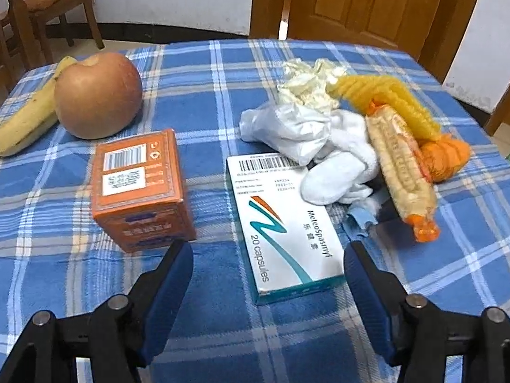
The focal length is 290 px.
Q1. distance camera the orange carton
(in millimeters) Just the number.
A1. 119

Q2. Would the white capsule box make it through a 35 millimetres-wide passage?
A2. no

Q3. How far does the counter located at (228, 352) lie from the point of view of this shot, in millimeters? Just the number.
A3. 119

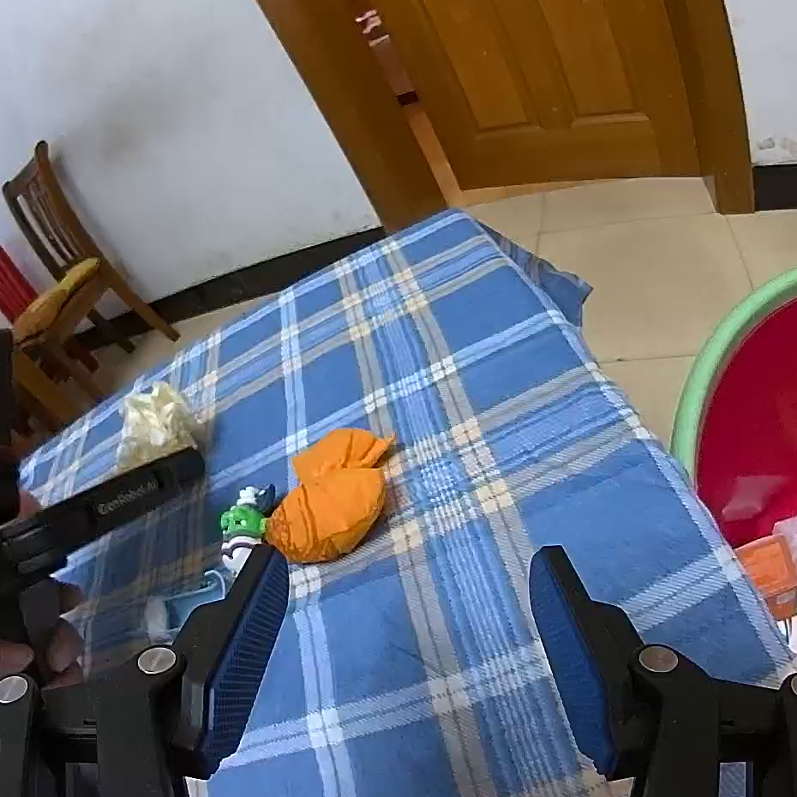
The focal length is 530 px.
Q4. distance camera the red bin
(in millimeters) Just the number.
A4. 215

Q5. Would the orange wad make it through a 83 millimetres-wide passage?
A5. yes

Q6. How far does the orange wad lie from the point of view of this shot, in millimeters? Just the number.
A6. 203

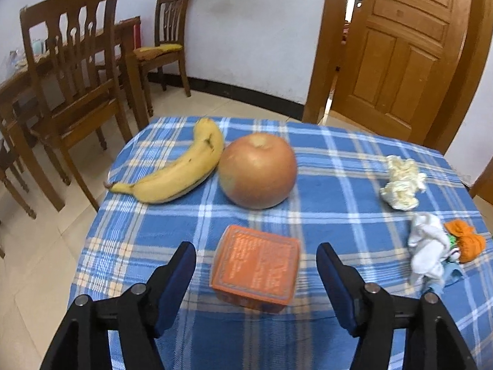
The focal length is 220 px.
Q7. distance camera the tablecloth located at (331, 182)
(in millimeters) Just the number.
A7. 240

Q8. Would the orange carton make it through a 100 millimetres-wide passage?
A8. yes

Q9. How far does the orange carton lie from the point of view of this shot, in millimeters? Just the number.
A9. 120

